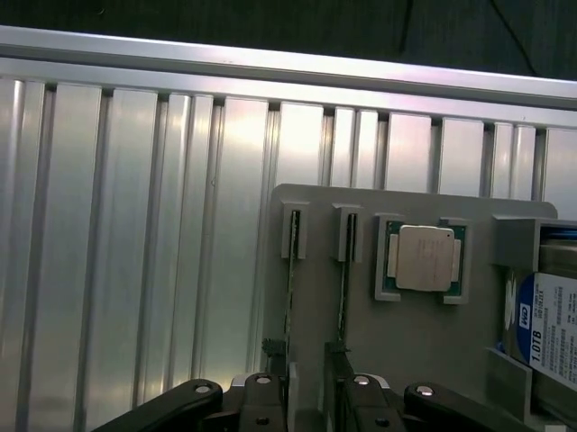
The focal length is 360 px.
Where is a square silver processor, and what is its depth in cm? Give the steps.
Location: (424, 265)
Edges: (423, 291), (426, 226)
Span in the image = sqrt((426 - 423)^2 + (291 - 226)^2) = 65 px
Real span: about 4.3 cm
Depth = focal length * real span / span in the image = 360 * 4.3 / 65 = 23.8 cm
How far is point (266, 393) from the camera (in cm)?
10.2
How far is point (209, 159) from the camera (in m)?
0.256
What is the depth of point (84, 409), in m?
0.247
